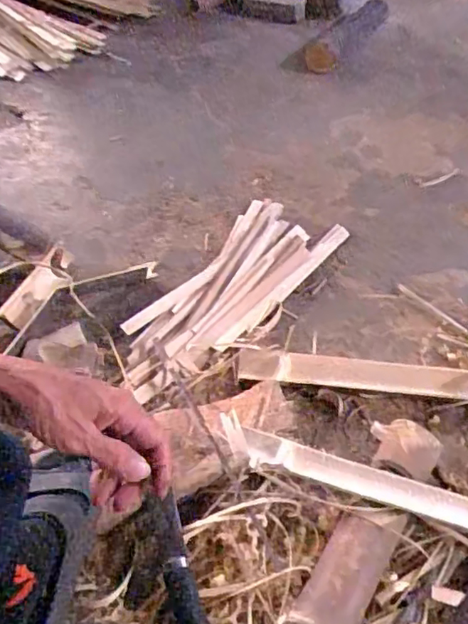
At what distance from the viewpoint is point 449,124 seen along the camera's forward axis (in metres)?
1.619

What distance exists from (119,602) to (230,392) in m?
0.322

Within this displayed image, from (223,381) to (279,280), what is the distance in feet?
0.816

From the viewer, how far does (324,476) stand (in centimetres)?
72.5

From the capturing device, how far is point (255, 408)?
82.0 centimetres

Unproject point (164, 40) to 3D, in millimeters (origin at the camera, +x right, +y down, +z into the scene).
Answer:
(-214, -835, 1718)

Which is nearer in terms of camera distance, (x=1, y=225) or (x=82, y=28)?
(x=1, y=225)

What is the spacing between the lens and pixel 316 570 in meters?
0.681

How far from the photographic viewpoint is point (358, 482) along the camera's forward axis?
0.730m

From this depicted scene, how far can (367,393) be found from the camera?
0.878 meters

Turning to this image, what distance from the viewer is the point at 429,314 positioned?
1019 mm

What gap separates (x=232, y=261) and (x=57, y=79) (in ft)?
3.129

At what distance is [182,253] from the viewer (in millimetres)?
1127

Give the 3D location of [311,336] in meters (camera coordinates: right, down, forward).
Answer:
(0.130, 0.042, 0.959)

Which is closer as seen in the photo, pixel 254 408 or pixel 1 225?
pixel 254 408

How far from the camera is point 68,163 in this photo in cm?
132.0

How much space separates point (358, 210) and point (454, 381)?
508 millimetres

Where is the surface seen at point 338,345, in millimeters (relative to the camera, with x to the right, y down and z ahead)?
(177, 56, 959)

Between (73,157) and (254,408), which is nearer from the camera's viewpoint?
(254,408)

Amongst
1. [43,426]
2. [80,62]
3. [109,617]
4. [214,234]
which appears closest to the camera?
[43,426]

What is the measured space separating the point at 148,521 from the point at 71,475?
125 millimetres

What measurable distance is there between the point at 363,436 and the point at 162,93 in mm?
1200

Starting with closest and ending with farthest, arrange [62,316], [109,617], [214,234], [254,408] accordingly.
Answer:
[109,617] → [254,408] → [62,316] → [214,234]
